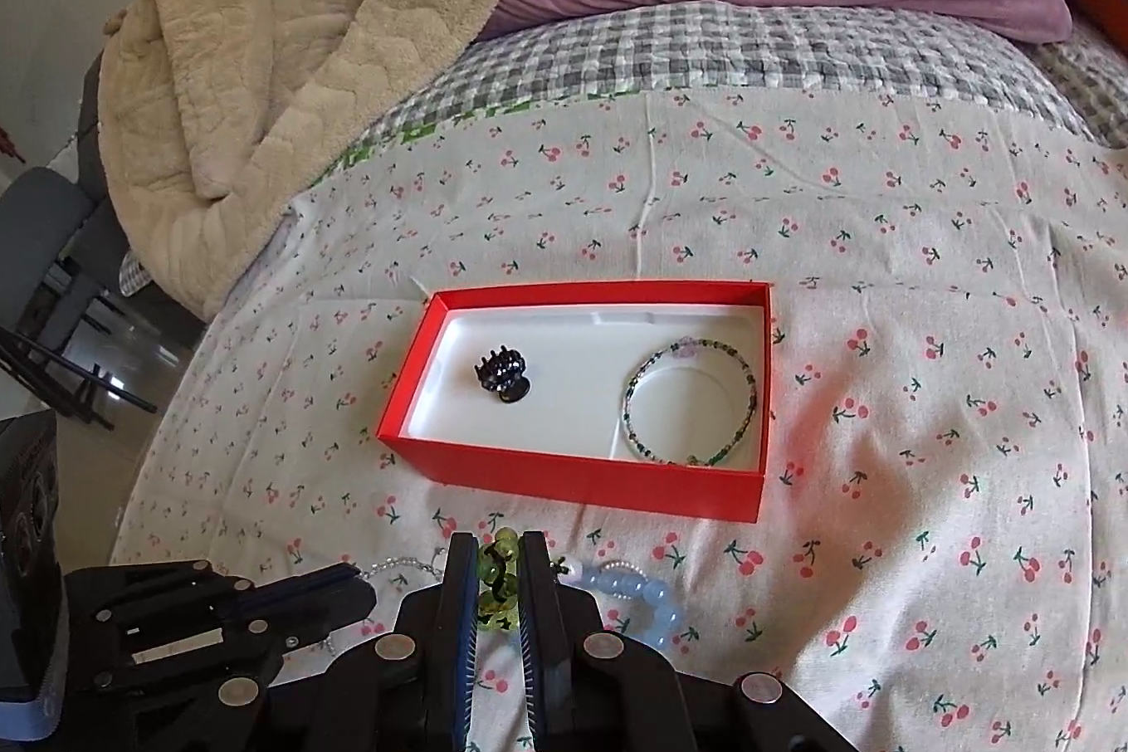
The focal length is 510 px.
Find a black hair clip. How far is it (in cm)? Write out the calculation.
Pixel: (499, 374)
Edge pixels: (489, 357), (525, 395)
Span in pixels = √((525 - 489)² + (395 - 357)²) = 52 px
Physical span ≈ 2.6 cm
Depth = focal length · physical span / span in pixels = 510 · 2.6 / 52 = 25.5 cm
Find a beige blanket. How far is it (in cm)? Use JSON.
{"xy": [264, 45], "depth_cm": 54.5}
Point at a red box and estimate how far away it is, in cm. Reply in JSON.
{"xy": [614, 483], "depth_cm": 20.9}
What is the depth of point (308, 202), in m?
0.522
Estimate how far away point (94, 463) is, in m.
1.535
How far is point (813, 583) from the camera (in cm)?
17.7
